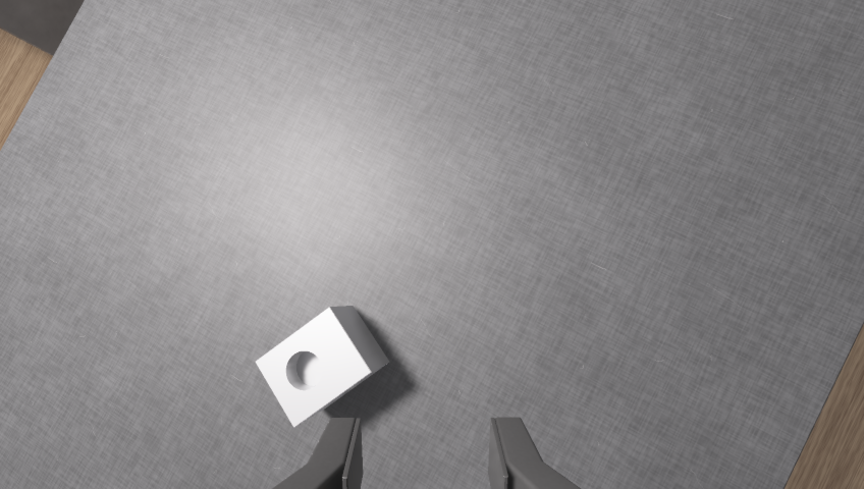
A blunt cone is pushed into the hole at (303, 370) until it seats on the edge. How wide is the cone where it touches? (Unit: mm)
25
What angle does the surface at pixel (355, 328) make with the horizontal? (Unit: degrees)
90
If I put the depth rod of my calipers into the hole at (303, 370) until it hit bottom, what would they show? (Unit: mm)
15
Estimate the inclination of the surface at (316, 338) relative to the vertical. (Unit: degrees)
90
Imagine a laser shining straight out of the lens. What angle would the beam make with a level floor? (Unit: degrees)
79
